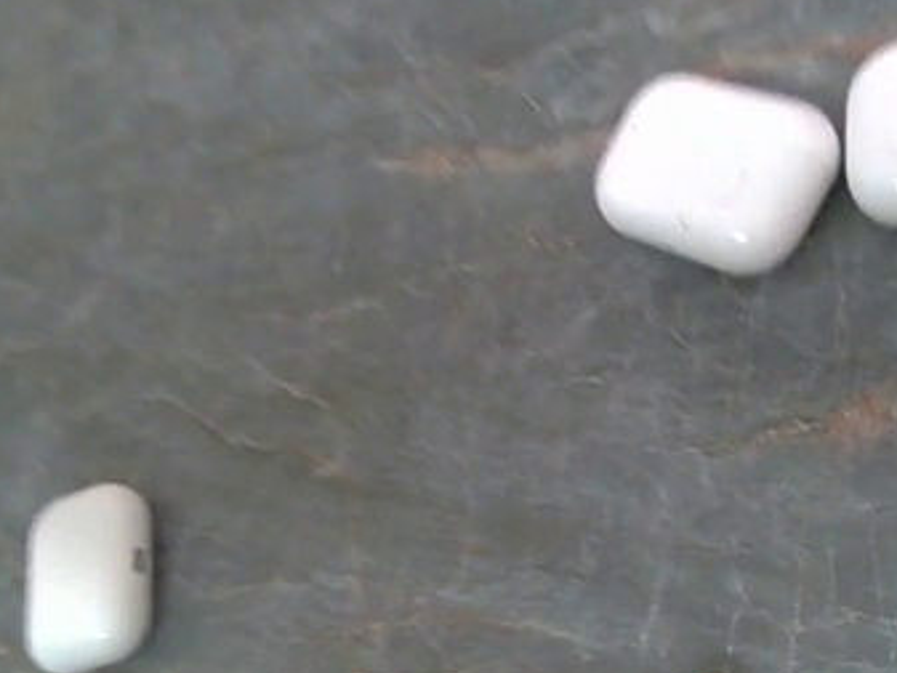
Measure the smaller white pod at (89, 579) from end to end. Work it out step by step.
Physical size ≈ 5.9 cm
Edges: (89, 488), (89, 671)
Size in pixels = 671 − 488 = 183 px
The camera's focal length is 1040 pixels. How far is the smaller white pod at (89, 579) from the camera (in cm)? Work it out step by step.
Depth = focal length × physical size ÷ size in pixels = 1040 × 5.9 ÷ 183 = 33.5 cm
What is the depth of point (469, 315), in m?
0.303
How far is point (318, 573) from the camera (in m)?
0.305
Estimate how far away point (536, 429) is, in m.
0.282
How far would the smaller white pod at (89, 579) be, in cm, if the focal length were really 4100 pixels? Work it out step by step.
Depth = focal length × physical size ÷ size in pixels = 4100 × 5.9 ÷ 183 = 132.2 cm
